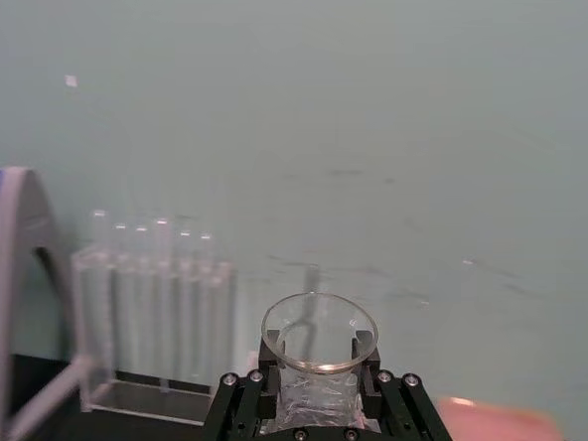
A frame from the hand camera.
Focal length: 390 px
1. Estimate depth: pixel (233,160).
about 16.6 inches
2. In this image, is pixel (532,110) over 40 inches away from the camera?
no
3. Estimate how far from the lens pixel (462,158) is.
about 15.2 inches
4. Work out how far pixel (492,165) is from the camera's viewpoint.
about 15.1 inches
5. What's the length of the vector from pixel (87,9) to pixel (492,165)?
about 17.4 inches
